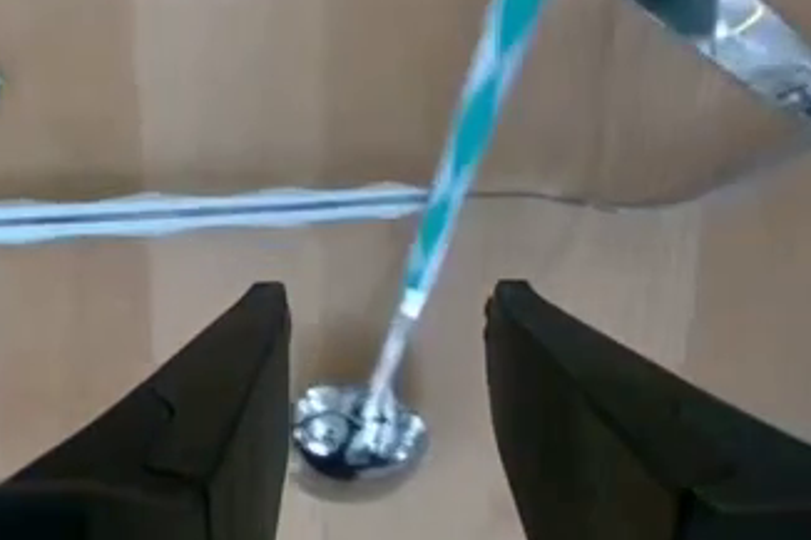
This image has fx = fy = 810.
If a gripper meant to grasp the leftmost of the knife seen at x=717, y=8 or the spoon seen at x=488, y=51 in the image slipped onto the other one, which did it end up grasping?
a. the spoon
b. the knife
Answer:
b. the knife
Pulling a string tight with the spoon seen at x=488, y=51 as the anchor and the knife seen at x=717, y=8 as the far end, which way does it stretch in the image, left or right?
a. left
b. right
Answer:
b. right
